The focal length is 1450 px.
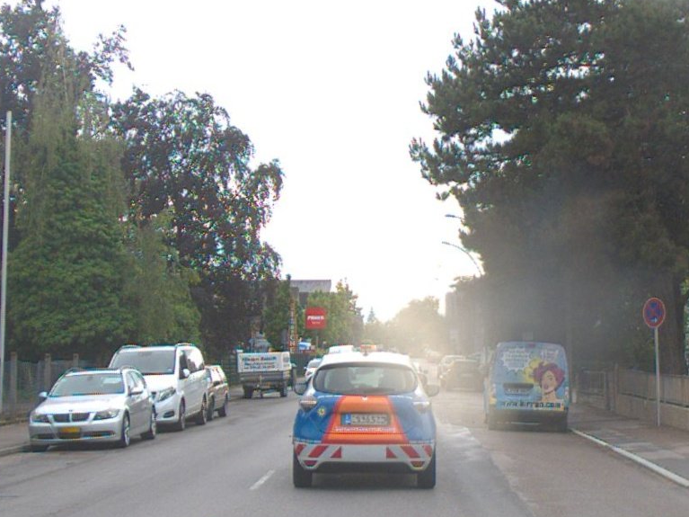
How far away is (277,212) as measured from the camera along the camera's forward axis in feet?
223

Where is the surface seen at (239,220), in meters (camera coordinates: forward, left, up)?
(66.05, 4.72, 1.61)

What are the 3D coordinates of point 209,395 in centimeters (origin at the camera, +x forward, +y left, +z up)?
(3632, 336, -326)

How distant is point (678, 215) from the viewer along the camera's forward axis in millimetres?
35703

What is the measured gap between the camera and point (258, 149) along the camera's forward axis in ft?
223

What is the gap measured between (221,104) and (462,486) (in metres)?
51.1

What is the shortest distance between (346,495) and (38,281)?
27586mm

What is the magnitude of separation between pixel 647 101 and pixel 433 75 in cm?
631

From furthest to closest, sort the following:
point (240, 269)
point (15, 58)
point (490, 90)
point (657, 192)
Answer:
point (240, 269)
point (15, 58)
point (657, 192)
point (490, 90)

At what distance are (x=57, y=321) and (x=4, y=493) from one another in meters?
25.0

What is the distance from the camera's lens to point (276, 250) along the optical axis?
69045 millimetres

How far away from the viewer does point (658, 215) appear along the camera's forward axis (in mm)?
36593

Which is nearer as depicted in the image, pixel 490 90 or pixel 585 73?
pixel 585 73

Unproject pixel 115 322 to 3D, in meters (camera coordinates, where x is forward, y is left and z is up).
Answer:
(42.41, 6.65, -1.79)

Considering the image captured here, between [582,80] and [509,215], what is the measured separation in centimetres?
404

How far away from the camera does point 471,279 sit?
71895 mm

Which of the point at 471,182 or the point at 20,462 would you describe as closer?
the point at 20,462

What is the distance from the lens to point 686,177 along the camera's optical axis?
38.5 metres

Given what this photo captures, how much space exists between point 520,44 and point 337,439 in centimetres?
1970

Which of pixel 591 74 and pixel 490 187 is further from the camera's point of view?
pixel 490 187

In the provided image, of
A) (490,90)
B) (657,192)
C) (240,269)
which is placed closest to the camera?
(490,90)

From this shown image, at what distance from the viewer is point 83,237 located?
141ft

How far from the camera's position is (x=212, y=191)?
66.6m
